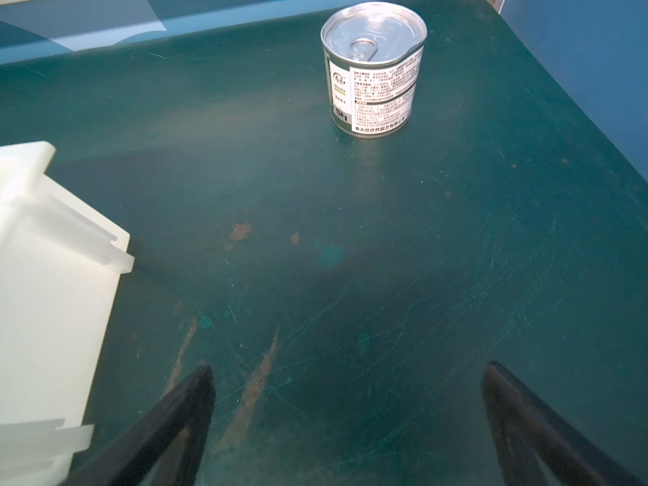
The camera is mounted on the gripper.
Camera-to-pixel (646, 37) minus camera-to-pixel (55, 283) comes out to 0.03 m.
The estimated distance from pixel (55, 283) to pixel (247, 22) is 0.33 m.
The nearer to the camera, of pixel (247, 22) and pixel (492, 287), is pixel (492, 287).
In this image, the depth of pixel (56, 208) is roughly 0.14 m.
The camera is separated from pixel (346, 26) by 0.19 m.
